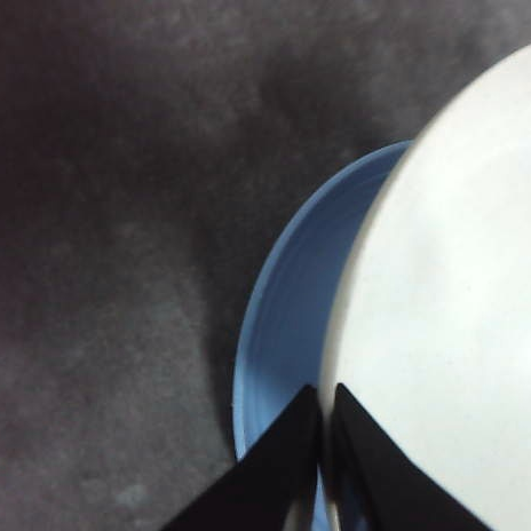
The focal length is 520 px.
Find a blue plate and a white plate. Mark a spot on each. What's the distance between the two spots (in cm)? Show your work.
Blue plate: at (287, 314), depth ≈ 19.3 cm
White plate: at (506, 325), depth ≈ 15.7 cm
Offset in the image plane ≈ 6.9 cm
Depth offset = 19.3 - 15.7 = 3.6 cm
Total distance = √(offset in the image plane² + depth offset²) = √(6.9² + 3.6²) = 7.8 cm
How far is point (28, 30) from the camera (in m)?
0.170
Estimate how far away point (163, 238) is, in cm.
18.7
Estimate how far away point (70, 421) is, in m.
0.172
